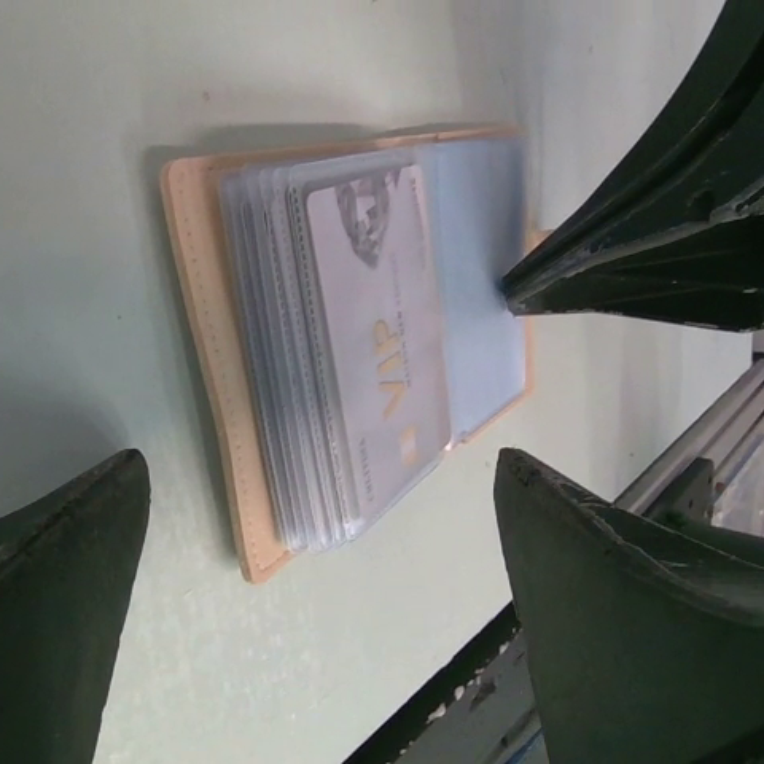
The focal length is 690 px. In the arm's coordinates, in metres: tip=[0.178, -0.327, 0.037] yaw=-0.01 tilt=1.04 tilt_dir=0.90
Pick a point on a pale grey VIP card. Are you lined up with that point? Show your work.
Pale grey VIP card: at (365, 214)
Going straight down, the gripper lands at: (245, 449)
Error right in the image ≈ 0.029 m
Error up in the image ≈ 0.057 m
Image right, in the arm's axes = (cos(yaw), sin(yaw)) = (cos(-0.01), sin(-0.01)) = (1.000, -0.010)
Image up, in the arm's axes = (-sin(yaw), cos(yaw)) = (0.010, 1.000)
Move = error right × image right + error up × image up = 0.029 × (1.000, -0.010) + 0.057 × (0.010, 1.000) = (0.030, 0.057) m
New position = tip + move = (0.178, -0.327) + (0.030, 0.057) = (0.208, -0.270) m
Distance to move = √(0.030² + 0.057²) = 0.064 m
Lined up (within 0.02 m)? 0.064 ≥ 0.02, so no
